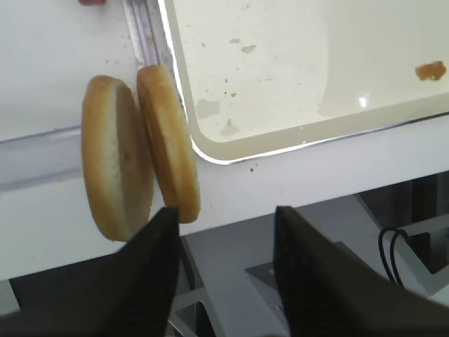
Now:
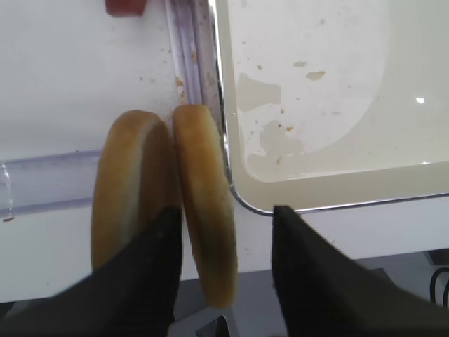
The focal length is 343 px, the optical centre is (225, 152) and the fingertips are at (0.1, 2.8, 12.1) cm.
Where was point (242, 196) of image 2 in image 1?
[201, 150]
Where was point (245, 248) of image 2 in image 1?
[210, 204]
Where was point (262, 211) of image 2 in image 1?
[219, 163]
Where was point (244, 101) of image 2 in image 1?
[194, 74]
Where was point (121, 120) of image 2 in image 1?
[92, 83]
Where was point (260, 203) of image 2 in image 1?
[217, 156]
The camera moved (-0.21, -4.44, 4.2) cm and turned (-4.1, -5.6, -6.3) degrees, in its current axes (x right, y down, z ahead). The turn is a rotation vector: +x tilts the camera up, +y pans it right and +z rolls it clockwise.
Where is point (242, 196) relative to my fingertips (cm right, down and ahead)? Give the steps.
In image 1: (201, 150)
Lens distortion: small
Without the rotation = (201, 150) rotated by (4.1, 5.6, 6.3) degrees = (236, 125)
Disparity in y = 125 - 196 = -71 px
Pixels from centre = 125 - 152 = -27 px
Depth = (focal length * move down - pixels from centre * move ahead) / disparity = (343 * (-4.44) - (-27) * 4.2) / (-71) = (-1522.92 - (-113.4)) / (-71) = -1409.52 / (-71) = 19.9 cm
Right of the camera = (x - centre x) * depth / focal length = (242 - 225) * 19.9 / 343 = 1.0 cm
Down from the camera = (y - centre y) * depth / focal length = (196 - 152) * 19.9 / 343 = 2.6 cm
Offset = (right, down, depth) - fingertips = (1.0, 2.6, 19.9) - (0.1, 2.8, 12.1) = (0.9, -0.2, 7.8) cm
Would the fingertips close on that exact spot? no
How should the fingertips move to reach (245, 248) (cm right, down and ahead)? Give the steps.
In image 1: (210, 204)
Lens distortion: small
Without the rotation = (210, 204) rotated by (4.1, 5.6, 6.3) degrees = (239, 179)
Disparity in y = 179 - 248 = -69 px
Pixels from centre = 179 - 152 = 27 px
Depth = (focal length * move down - pixels from centre * move ahead) / disparity = (343 * (-4.44) - 27 * 4.2) / (-69) = (-1522.92 - 113.4) / (-69) = -1636.32 / (-69) = 23.7 cm
Right of the camera = (x - centre x) * depth / focal length = (245 - 225) * 23.7 / 343 = 1.4 cm
Down from the camera = (y - centre y) * depth / focal length = (248 - 152) * 23.7 / 343 = 6.6 cm
Offset = (right, down, depth) - fingertips = (1.4, 6.6, 23.7) - (0.1, 2.8, 12.1) = (1.3, 3.8, 11.6) cm
Would the fingertips close on that exact spot? no
